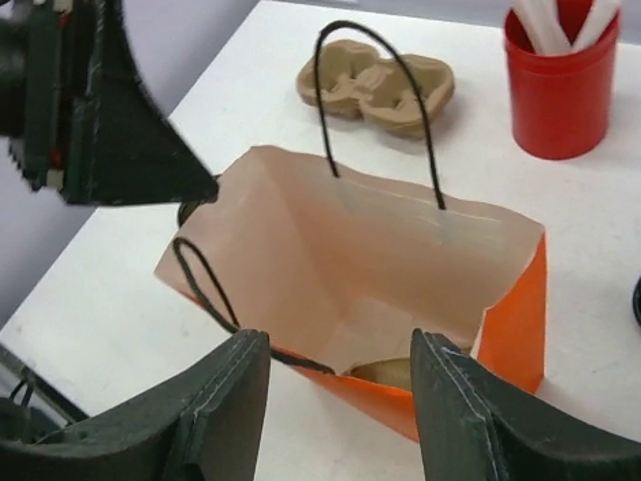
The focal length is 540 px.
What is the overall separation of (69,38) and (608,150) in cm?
54.4

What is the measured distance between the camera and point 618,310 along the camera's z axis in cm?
49.1

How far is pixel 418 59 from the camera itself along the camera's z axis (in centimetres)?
66.3

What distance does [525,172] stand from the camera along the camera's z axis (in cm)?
59.9

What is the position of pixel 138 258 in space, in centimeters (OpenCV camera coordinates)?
(-24.7, 2.5, 74.2)

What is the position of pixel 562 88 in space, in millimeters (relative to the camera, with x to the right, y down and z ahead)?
(232, -146, 505)

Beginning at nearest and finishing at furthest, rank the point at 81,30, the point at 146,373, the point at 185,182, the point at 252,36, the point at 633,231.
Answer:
the point at 81,30 → the point at 185,182 → the point at 633,231 → the point at 146,373 → the point at 252,36

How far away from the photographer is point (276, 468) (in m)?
0.53

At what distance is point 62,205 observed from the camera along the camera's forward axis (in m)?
0.83

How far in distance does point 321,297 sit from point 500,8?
0.51 meters

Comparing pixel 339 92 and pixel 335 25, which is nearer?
pixel 339 92

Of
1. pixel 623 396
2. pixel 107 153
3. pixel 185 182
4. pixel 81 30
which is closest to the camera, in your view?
pixel 81 30

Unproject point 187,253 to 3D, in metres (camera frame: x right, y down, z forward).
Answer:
(-0.090, 0.009, 0.369)

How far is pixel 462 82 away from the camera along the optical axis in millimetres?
697

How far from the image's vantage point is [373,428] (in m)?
0.52

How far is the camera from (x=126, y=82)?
25.0 cm

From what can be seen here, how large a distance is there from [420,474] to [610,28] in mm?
452

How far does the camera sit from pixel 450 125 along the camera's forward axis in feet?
2.19

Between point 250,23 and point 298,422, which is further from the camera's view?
point 250,23

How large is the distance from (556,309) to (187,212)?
361mm

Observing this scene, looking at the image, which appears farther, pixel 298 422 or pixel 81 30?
pixel 298 422

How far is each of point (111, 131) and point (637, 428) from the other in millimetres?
460

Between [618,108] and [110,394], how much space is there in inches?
26.80
